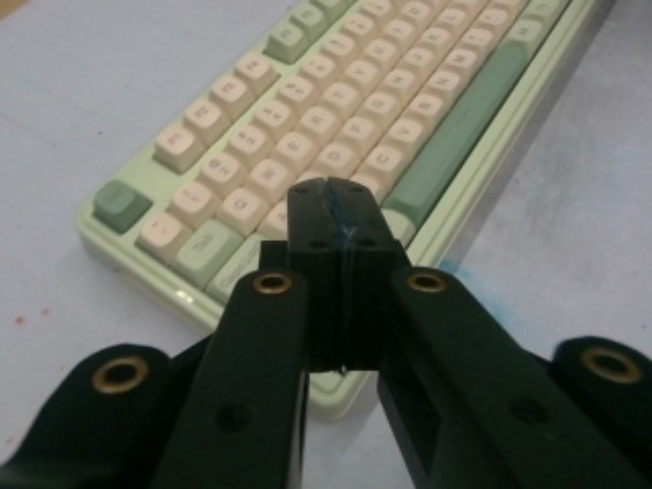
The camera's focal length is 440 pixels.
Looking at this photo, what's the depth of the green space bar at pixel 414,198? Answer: ~18.0 cm
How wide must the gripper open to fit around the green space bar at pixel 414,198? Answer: ~1.7 cm
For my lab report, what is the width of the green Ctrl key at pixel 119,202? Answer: ~2.0 cm
